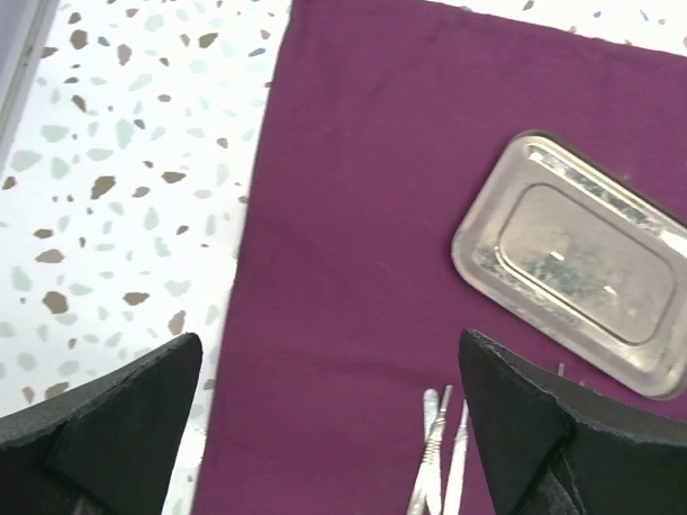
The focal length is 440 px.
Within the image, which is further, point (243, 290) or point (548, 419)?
point (243, 290)

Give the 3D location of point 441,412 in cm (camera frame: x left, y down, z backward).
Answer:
(-8.2, 12.9, -36.2)

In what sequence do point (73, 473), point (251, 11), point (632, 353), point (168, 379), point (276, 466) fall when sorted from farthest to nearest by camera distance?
point (251, 11) > point (632, 353) > point (276, 466) > point (168, 379) > point (73, 473)

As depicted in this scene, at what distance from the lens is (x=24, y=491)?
0.07 meters

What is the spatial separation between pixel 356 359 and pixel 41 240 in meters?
0.28

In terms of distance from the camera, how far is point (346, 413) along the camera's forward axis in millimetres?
356

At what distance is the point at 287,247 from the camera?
375mm

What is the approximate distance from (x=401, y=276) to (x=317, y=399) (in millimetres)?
125

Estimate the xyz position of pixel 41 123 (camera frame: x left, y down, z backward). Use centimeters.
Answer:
(26.0, -11.5, -38.1)

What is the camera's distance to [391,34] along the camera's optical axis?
420mm

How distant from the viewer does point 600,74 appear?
431 millimetres

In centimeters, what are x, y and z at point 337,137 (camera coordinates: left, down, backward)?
(0.5, -10.8, -39.7)

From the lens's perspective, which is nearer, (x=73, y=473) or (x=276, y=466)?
(x=73, y=473)

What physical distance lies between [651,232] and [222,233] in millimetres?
396

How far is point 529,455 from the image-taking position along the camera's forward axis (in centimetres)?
9.1

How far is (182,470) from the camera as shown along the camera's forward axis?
0.34 metres

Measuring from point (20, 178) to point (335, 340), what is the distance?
297 millimetres

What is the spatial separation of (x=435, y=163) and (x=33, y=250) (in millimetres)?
350

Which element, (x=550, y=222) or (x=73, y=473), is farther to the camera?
(x=550, y=222)

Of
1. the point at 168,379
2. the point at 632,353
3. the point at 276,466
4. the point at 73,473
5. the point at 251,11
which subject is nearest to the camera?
the point at 73,473

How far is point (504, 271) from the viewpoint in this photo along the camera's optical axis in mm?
387

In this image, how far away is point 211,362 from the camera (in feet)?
1.17

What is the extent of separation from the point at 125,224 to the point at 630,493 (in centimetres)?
38.8
